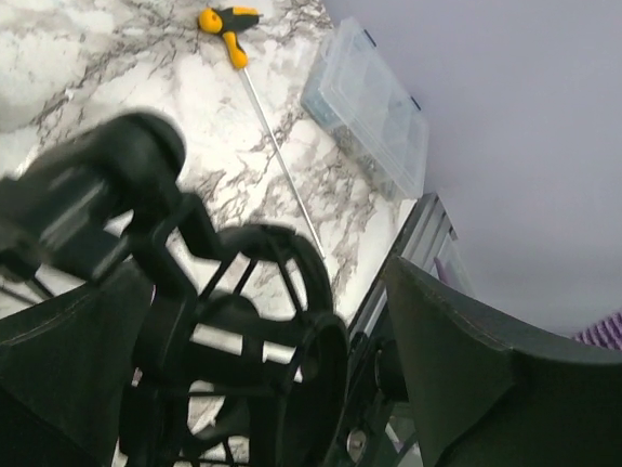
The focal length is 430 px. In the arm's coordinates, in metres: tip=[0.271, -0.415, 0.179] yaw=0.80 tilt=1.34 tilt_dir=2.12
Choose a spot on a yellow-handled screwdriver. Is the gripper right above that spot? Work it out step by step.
Yellow-handled screwdriver: at (225, 23)
Going straight down, the gripper lands at: (79, 308)
Offset right in the picture ≈ 0.076 m
Offset up in the picture ≈ 0.256 m
Picture right, in the arm's axes = (cos(yaw), sin(yaw)) = (cos(0.80), sin(0.80)) = (0.697, 0.717)
Picture up, in the arm's axes = (-sin(yaw), cos(yaw)) = (-0.717, 0.697)
Move = offset right × picture right + offset up × picture up = 0.076 × (0.697, 0.717) + 0.256 × (-0.717, 0.697) = (-0.131, 0.233) m
New position = tip + move = (0.271, -0.415) + (-0.131, 0.233) = (0.140, -0.182) m
Distance to move = √((-0.131)² + 0.233²) = 0.267 m
Lined up (within 0.02 m)? 0.267 ≥ 0.02, so no
